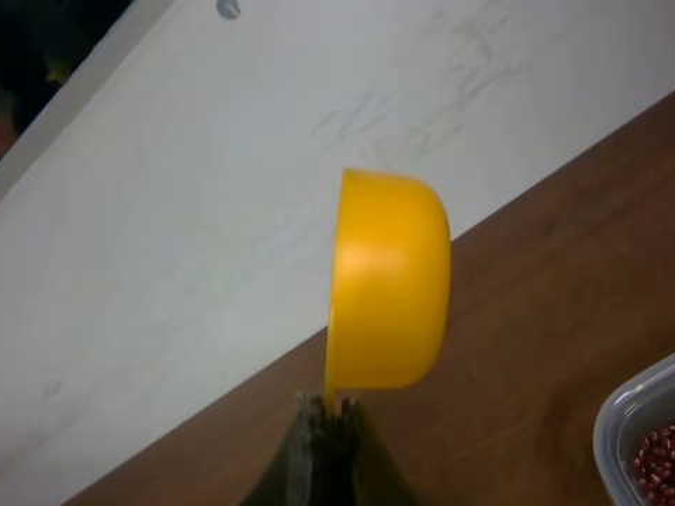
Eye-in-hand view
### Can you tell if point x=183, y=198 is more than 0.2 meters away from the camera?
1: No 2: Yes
2

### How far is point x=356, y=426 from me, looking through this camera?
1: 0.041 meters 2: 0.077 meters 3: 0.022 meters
2

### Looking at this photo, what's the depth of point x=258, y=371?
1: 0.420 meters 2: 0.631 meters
2

